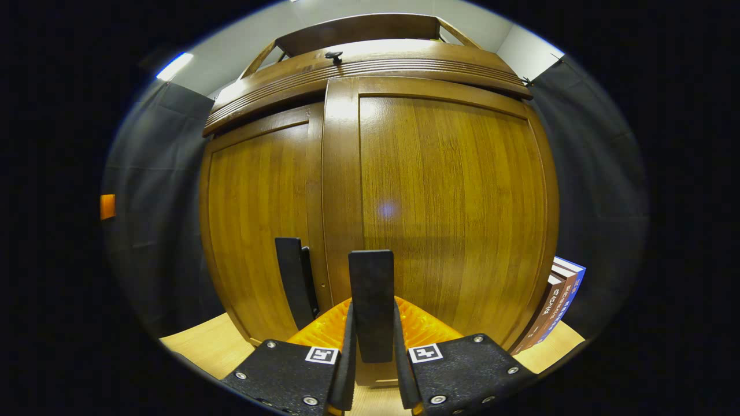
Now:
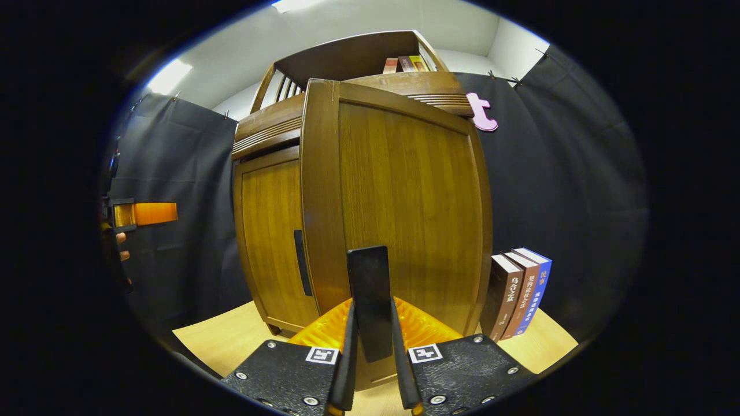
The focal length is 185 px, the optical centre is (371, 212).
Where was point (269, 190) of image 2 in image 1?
[243, 174]
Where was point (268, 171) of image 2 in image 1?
[243, 146]
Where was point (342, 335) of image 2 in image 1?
on the gripper
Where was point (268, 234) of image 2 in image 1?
[239, 237]
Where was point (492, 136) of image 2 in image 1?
hidden
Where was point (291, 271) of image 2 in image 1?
[272, 291]
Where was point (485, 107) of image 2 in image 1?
hidden
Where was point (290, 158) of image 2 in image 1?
[273, 127]
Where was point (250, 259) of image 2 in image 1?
[220, 268]
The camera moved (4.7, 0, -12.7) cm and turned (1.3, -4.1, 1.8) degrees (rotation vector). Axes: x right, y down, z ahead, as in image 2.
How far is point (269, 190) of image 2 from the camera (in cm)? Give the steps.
Match in image 1: (243, 174)
Lens distortion: too large to triangulate
Estimated depth ≈ 37.4 cm
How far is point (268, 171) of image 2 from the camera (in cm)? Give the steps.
Match in image 1: (243, 146)
Lens distortion: too large to triangulate
Estimated depth ≈ 37.2 cm
